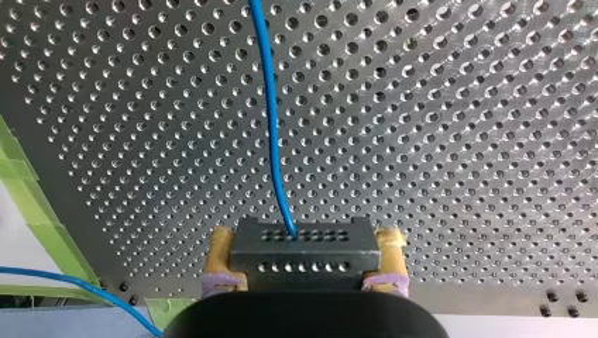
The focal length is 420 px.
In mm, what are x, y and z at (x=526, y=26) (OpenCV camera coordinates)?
(144, -99, 272)

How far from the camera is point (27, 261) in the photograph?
493 mm

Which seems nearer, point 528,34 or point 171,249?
point 528,34

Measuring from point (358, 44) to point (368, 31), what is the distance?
1.0 centimetres

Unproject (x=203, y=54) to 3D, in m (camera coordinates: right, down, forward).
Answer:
(-0.072, -0.094, 0.314)

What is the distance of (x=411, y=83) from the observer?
31.1cm

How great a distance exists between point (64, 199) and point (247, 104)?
23.4 cm

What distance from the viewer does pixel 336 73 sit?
1.028 feet

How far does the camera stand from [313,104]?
1.091 ft

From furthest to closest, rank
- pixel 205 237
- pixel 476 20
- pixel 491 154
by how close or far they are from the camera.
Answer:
pixel 205 237, pixel 491 154, pixel 476 20

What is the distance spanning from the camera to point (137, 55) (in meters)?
0.324

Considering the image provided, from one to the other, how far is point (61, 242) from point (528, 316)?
0.523 m

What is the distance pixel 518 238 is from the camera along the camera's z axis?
404mm

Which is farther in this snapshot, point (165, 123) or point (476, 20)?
point (165, 123)

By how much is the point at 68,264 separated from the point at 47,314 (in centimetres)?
11.5

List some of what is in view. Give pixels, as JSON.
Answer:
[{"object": "dark grey perforated block connector", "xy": [299, 257]}]

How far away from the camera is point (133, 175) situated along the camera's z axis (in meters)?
0.401

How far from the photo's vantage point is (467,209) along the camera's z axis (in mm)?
389
